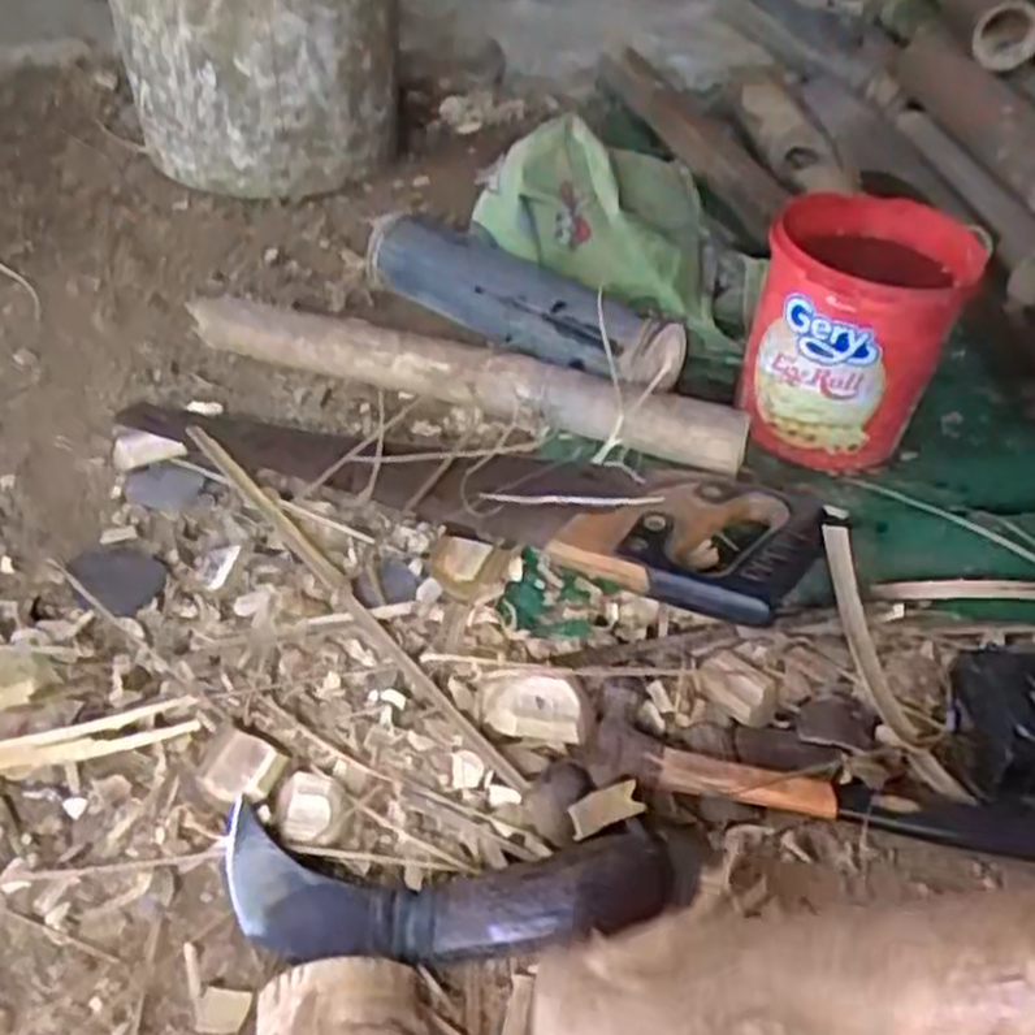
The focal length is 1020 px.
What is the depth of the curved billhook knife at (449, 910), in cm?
49.4
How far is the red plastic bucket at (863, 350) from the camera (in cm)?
75.5
